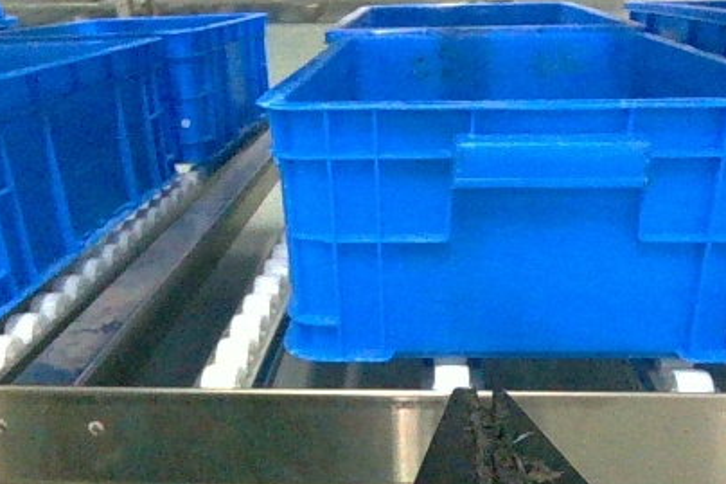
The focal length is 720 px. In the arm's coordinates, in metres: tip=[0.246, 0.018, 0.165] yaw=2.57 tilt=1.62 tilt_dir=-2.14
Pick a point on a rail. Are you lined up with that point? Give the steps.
Rail: at (81, 441)
Where the gripper would land, going straight down: (462, 448)
Gap right in the picture ≈ -0.191 m
Gap up in the picture ≈ 0.245 m
Picture right, in the arm's axes = (cos(yaw), sin(yaw)) = (cos(2.57), sin(2.57)) = (-0.841, 0.541)
Picture up, in the arm's axes = (-sin(yaw), cos(yaw)) = (-0.541, -0.841)
Move = gap right × picture right + gap up × picture up = -0.191 × (-0.841, 0.541) + 0.245 × (-0.541, -0.841) = (0.028, -0.309) m
Target = tip + move = (0.246, 0.018) + (0.028, -0.309) = (0.274, -0.291) m
Length of the move = √(0.028² + (-0.309)²) = 0.310 m
Lined up (within 0.02 m)? 0.310 ≥ 0.02, so no
